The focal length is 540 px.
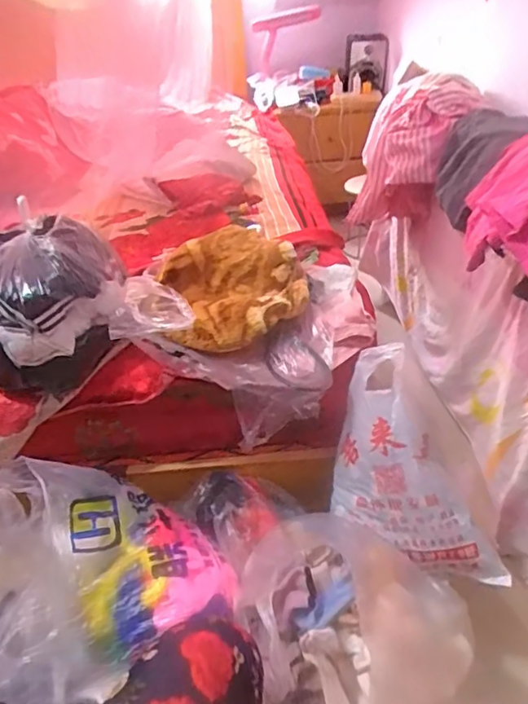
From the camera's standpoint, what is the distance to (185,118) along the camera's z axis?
75.84 inches

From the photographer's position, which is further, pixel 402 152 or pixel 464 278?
pixel 402 152

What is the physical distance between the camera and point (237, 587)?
2.355 ft

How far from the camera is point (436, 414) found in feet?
2.627

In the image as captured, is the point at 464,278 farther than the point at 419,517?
Yes

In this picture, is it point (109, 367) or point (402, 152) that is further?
point (402, 152)

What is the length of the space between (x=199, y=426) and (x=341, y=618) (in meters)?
0.377

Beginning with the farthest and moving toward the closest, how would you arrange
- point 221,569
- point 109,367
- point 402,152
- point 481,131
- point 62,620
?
point 402,152, point 481,131, point 109,367, point 221,569, point 62,620

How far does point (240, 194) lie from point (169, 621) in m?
1.083

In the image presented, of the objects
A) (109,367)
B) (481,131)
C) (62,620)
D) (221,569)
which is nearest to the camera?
(62,620)

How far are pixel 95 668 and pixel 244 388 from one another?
16.00 inches

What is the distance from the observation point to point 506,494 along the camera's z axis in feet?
3.463

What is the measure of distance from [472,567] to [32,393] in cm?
71.6

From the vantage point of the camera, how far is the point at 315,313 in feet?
2.986

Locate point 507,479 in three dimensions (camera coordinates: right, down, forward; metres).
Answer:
(0.482, 0.253, 1.063)

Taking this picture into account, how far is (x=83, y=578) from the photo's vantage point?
675 millimetres

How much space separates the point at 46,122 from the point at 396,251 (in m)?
1.193

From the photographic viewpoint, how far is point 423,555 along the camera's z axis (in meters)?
0.782

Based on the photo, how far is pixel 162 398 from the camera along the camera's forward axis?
2.855 ft

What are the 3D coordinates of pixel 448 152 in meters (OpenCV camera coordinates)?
(0.426, -0.460, 1.240)

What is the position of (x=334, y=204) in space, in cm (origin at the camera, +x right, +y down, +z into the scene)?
(34.4, -72.1, 261.5)

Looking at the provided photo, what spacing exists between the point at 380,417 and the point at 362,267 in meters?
1.333

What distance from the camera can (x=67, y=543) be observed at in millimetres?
686
